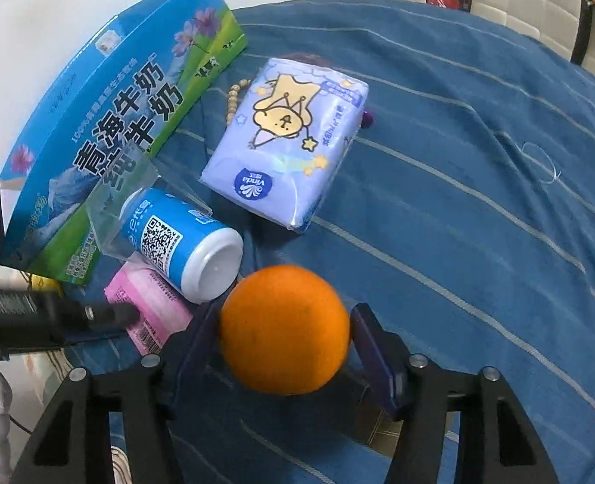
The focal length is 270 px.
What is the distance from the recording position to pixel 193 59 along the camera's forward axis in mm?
199

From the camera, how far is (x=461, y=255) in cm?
13.4

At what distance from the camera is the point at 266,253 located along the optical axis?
16.4 centimetres

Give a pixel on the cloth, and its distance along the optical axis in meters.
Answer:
[480, 206], 0.137 meters

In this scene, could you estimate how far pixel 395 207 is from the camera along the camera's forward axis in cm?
15.2

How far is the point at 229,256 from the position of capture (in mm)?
151

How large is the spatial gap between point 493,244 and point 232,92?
243mm

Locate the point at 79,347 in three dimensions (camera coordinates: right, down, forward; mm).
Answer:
(-219, 108, 184)

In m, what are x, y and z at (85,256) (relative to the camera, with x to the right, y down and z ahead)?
(-0.201, 0.014, 0.193)

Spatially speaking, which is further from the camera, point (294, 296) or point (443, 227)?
point (443, 227)

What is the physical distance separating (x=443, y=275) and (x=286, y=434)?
130 mm

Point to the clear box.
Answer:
(122, 189)

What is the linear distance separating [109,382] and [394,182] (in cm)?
17.5

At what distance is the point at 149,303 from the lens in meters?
0.152

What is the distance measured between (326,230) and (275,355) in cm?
8.5

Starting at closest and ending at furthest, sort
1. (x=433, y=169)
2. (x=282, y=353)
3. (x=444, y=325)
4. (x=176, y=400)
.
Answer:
(x=176, y=400)
(x=282, y=353)
(x=444, y=325)
(x=433, y=169)

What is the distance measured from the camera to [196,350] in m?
0.082

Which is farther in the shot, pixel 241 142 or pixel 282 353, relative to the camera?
pixel 241 142

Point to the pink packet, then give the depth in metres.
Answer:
[152, 312], 0.150 metres

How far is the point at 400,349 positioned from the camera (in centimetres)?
8.0
